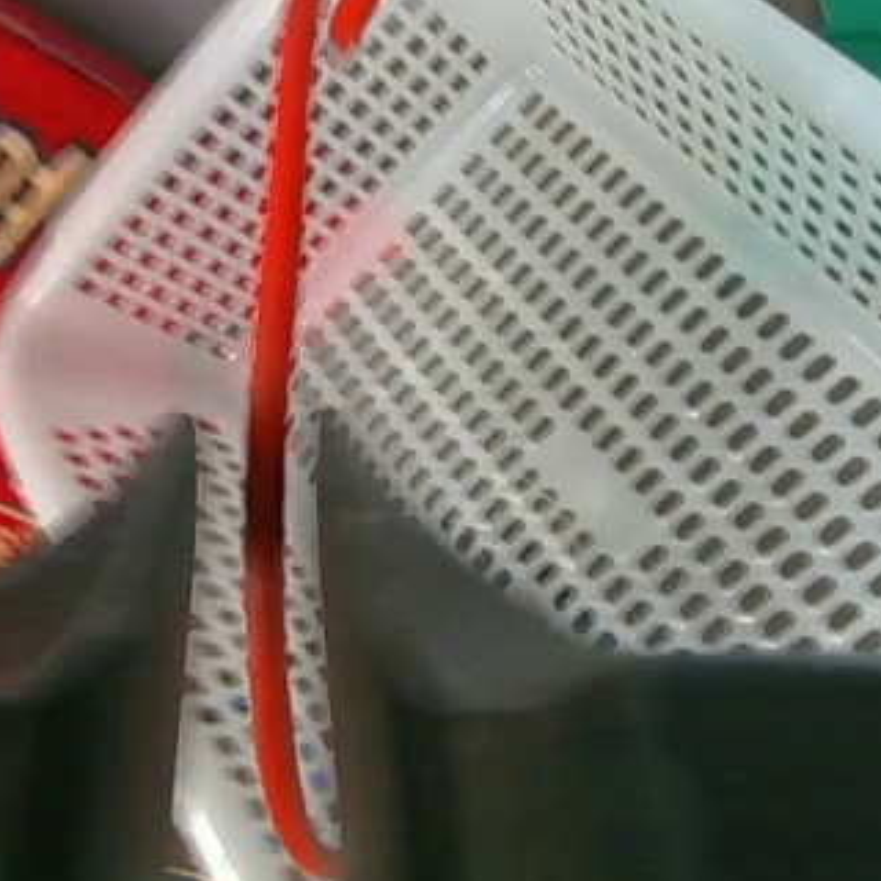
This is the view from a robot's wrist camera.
> Distance from the end of the fingers to the white basket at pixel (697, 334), please. Answer in inches. Return JSON.
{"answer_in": 9.8}
